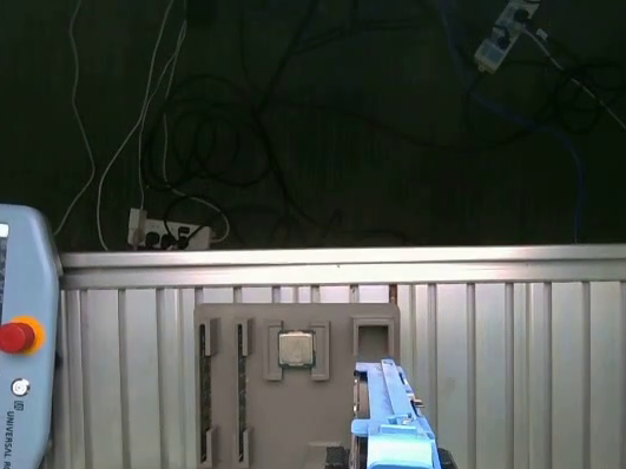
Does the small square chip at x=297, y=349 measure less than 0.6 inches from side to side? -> Nope
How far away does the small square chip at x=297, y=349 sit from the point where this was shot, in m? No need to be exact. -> Around 0.46 meters
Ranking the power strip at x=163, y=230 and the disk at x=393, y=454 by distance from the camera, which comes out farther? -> The power strip
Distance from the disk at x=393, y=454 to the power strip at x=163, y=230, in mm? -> Around 1291 millimeters
